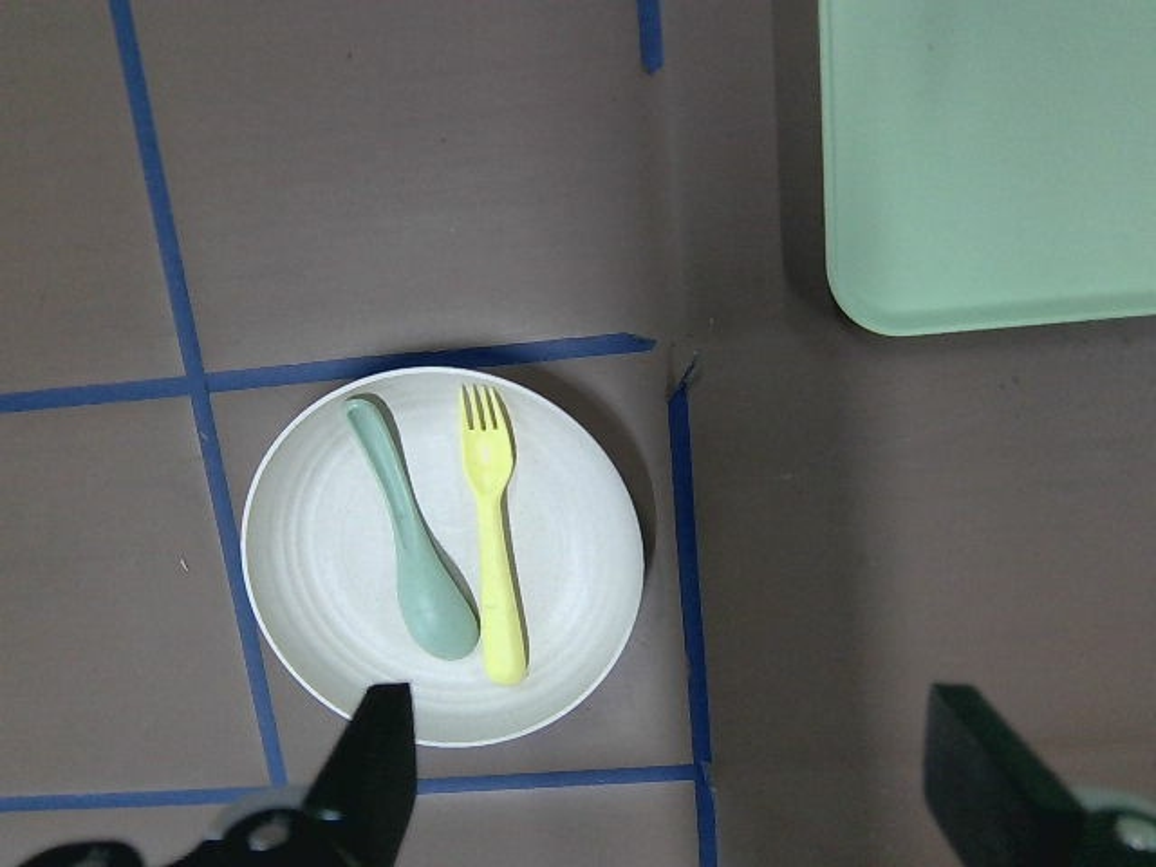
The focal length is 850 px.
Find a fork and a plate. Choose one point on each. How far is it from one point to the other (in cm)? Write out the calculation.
Fork: at (488, 441), depth ≈ 41.9 cm
Plate: at (315, 528), depth ≈ 44.1 cm
Gap across the image ≈ 10.4 cm
Depth gap = 44.1 - 41.9 = 2.2 cm
Distance = √(gap across the image² + depth gap²) = √(10.4² + 2.2²) = 10.6 cm
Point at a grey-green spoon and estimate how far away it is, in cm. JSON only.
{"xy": [439, 615], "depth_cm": 44.3}
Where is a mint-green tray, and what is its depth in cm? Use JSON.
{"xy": [988, 125], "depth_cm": 37.9}
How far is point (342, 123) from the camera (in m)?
0.395
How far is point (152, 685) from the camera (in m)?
0.476
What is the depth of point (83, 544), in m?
0.456
